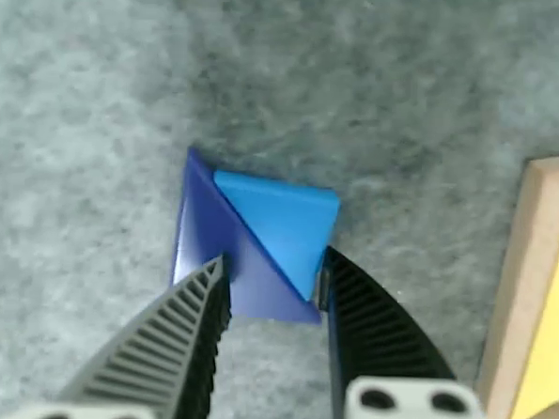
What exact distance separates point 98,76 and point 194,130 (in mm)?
26

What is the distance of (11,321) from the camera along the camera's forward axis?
5.47 inches

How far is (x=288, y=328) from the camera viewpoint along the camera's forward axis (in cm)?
14.5

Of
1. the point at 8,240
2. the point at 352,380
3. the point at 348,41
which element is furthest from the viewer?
the point at 8,240

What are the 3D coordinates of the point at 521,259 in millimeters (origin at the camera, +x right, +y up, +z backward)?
(71, -15, -128)

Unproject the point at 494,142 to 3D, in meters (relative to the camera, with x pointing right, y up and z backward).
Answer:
(0.058, 0.018, -0.118)

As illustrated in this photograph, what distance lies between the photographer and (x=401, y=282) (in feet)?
0.456

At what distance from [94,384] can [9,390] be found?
10.7 centimetres

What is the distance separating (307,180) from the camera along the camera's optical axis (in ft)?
0.395

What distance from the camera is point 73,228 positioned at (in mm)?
123

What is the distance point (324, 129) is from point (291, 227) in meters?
0.028

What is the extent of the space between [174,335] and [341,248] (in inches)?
2.34

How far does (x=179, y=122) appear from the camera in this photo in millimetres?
111

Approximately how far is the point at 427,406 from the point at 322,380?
0.089 metres

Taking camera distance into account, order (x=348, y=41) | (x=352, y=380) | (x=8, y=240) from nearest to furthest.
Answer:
(x=352, y=380), (x=348, y=41), (x=8, y=240)

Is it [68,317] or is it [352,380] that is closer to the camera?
[352,380]

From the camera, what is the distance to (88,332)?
142 mm

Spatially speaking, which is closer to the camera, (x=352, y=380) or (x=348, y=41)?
(x=352, y=380)

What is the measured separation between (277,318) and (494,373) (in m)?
0.081

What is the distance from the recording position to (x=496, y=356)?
5.81 inches

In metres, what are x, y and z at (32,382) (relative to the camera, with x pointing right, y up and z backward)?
(-0.090, -0.063, -0.153)

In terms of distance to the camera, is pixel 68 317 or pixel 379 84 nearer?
pixel 379 84

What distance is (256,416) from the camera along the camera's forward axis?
6.51 inches
